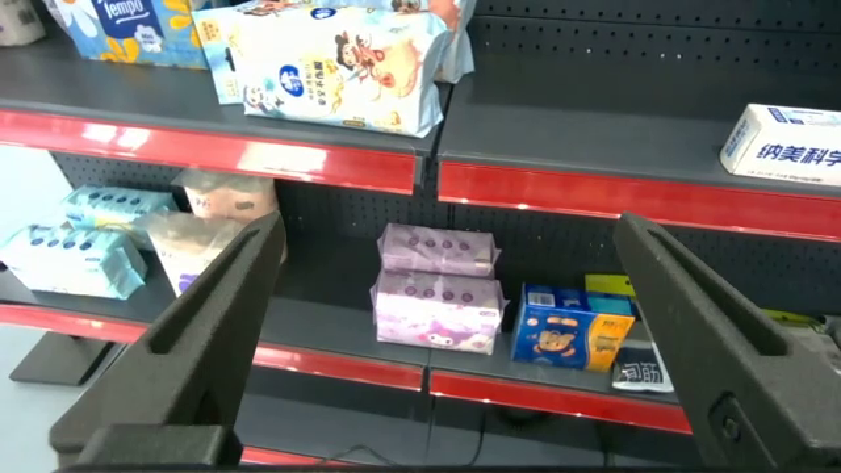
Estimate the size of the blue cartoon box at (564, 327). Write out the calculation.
Physical size ≈ 15.7 cm
Edges: (518, 321), (624, 335)
Size in pixels = √((624 - 518)² + (335 - 321)²) = 107 px
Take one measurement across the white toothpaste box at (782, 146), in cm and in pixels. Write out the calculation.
Physical size ≈ 6.4 cm
Edges: (779, 178), (786, 108)
Size in pixels = √((786 - 779)² + (178 - 108)²) = 70 px
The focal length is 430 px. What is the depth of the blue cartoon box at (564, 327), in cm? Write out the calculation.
Depth = focal length · physical size / size in pixels = 430 · 15.7 / 107 = 63.1 cm
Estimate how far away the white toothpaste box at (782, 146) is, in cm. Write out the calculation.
Depth = focal length · physical size / size in pixels = 430 · 6.4 / 70 = 39.3 cm
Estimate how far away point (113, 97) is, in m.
0.482
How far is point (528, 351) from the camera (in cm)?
68.4
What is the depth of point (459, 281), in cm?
70.7
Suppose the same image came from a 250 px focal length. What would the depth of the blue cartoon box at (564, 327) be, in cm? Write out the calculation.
Depth = focal length · physical size / size in pixels = 250 · 15.7 / 107 = 36.7 cm
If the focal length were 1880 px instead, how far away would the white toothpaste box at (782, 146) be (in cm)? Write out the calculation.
Depth = focal length · physical size / size in pixels = 1880 · 6.4 / 70 = 171.9 cm
